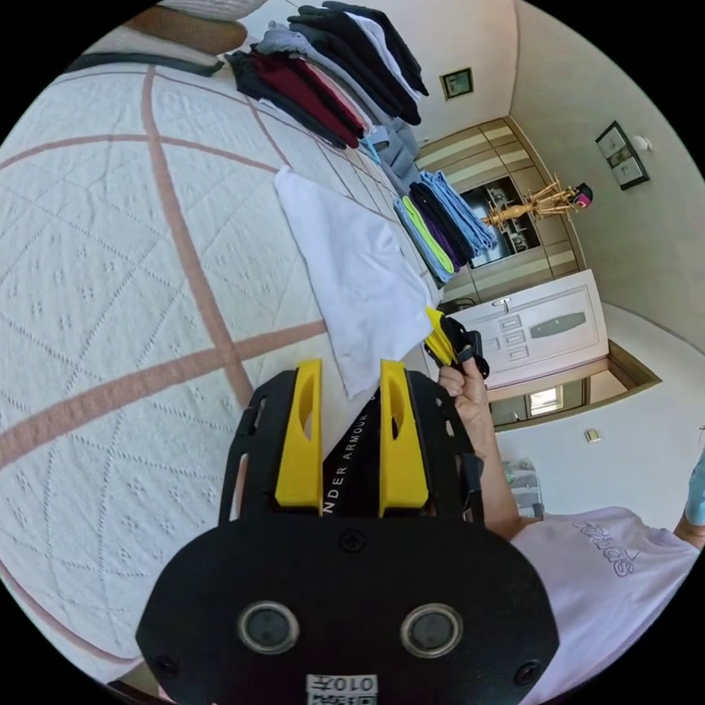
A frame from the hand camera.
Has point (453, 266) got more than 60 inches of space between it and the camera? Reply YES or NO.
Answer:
NO
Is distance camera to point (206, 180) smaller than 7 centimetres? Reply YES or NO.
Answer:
NO
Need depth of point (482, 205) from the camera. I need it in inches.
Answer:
roughly 126.1 inches
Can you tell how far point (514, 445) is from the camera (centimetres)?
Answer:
roughly 127.8 centimetres
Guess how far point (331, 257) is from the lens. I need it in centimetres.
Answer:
roughly 25.1 centimetres
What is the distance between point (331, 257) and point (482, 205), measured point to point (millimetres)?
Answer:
roughly 4510 millimetres
